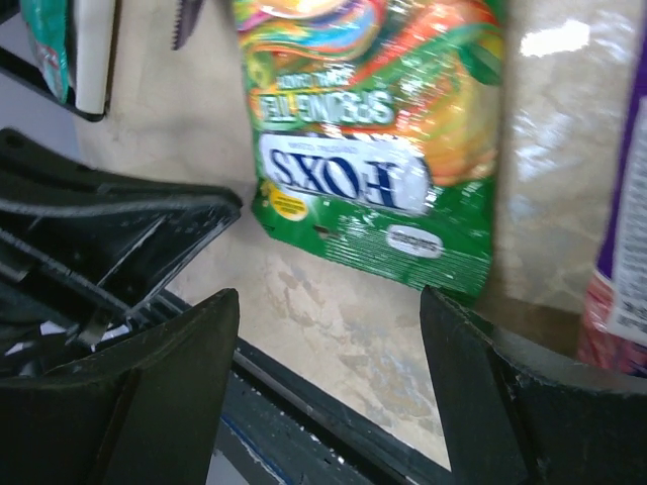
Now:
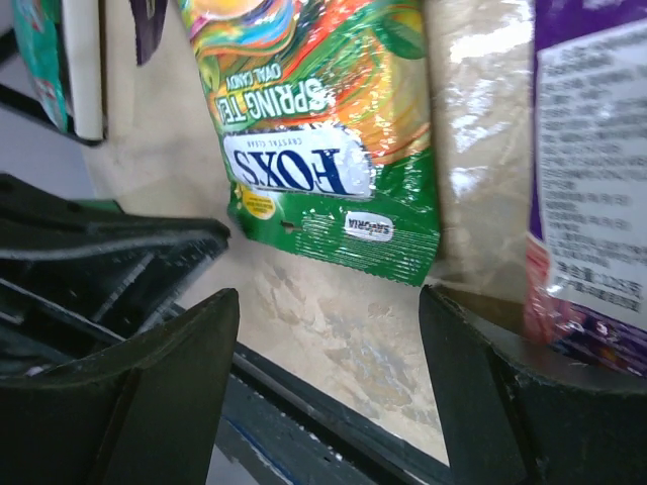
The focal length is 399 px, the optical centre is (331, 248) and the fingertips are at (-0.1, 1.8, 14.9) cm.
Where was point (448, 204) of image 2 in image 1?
[502, 230]
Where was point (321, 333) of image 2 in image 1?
[338, 338]
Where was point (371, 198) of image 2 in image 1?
[423, 215]
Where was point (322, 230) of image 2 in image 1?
[361, 239]
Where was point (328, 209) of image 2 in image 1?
[370, 220]
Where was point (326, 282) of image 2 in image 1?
[350, 288]
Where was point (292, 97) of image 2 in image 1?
[354, 106]
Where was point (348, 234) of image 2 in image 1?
[389, 247]
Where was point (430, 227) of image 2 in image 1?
[483, 251]
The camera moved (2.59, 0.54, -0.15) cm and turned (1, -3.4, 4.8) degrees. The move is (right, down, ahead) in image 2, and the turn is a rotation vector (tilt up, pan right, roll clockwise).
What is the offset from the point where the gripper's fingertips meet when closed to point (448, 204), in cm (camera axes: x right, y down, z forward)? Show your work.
In image 1: (502, 230)
Lens distortion: small
Corrected for the turn = (502, 230) rotated by (-1, 3.4, -4.8) degrees = (529, 221)
Disparity in x = 529 - 448 = 81 px
Pixels from centre = 529 - 331 = 198 px
Depth = (focal length · move right - pixels from centre · move ahead) / disparity = (399 · 2.59 - 198 · (-0.15)) / 81 = (1033.41 - (-29.7)) / 81 = 1063.11 / 81 = 13.1 cm
Right of the camera = (x - centre x) · depth / focal length = (448 - 331) · 13.1 / 399 = 3.8 cm
Down from the camera = (y - centre y) · depth / focal length = (204 - 248) · 13.1 / 399 = -1.4 cm
Offset = (right, down, depth) - fingertips = (3.8, -1.4, 13.1) - (-0.1, 1.8, 14.9) = (3.9, -3.2, -1.8) cm
Would closing now pinch that exact spot? no
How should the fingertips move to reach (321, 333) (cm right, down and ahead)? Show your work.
In image 1: (338, 338)
Lens distortion: small
Corrected for the turn = (338, 338) rotated by (-1, 3.4, -4.8) degrees = (370, 344)
Disparity in x = 370 - 321 = 49 px
Pixels from centre = 370 - 331 = 39 px
Depth = (focal length · move right - pixels from centre · move ahead) / disparity = (399 · 2.59 - 39 · (-0.15)) / 49 = (1033.41 - (-5.85)) / 49 = 1039.26 / 49 = 21.2 cm
Right of the camera = (x - centre x) · depth / focal length = (321 - 331) · 21.2 / 399 = -0.5 cm
Down from the camera = (y - centre y) · depth / focal length = (333 - 248) · 21.2 / 399 = 4.5 cm
Offset = (right, down, depth) - fingertips = (-0.5, 4.5, 21.2) - (-0.1, 1.8, 14.9) = (-0.4, 2.7, 6.3) cm
Would closing now pinch that exact spot? no
